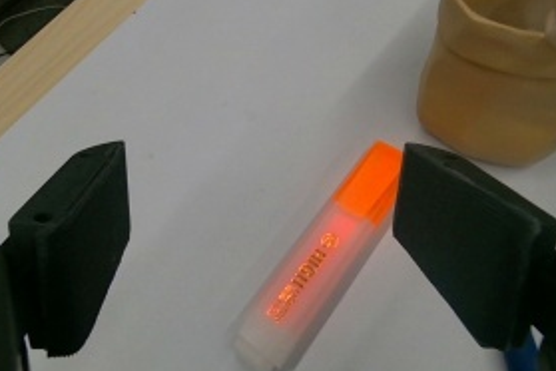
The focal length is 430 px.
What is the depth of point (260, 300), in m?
0.190
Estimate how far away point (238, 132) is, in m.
0.252
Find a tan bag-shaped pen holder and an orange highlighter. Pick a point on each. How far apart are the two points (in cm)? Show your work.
Tan bag-shaped pen holder: at (509, 90), depth ≈ 16.6 cm
Orange highlighter: at (285, 314), depth ≈ 18.4 cm
Offset across the image ≈ 12.5 cm
Depth offset = 18.4 − 16.6 = 1.8 cm
Distance = √(offset across the image² + depth offset²) = √(12.5² + 1.8²) = 12.6 cm
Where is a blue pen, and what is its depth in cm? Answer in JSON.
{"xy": [519, 362], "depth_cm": 15.9}
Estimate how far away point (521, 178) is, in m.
0.200
